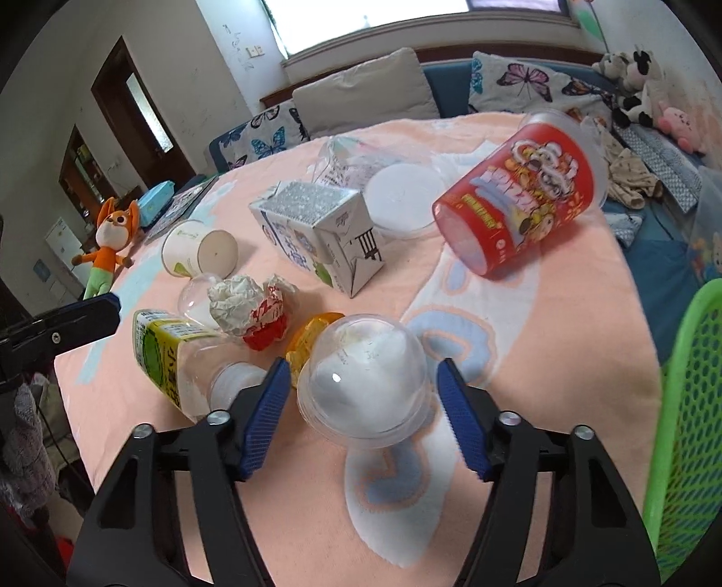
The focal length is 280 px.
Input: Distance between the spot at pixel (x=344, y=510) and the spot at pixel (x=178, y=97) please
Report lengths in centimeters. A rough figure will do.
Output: 220
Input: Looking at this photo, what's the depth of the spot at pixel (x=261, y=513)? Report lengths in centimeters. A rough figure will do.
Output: 11
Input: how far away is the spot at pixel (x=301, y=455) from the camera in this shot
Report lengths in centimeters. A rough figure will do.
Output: 13
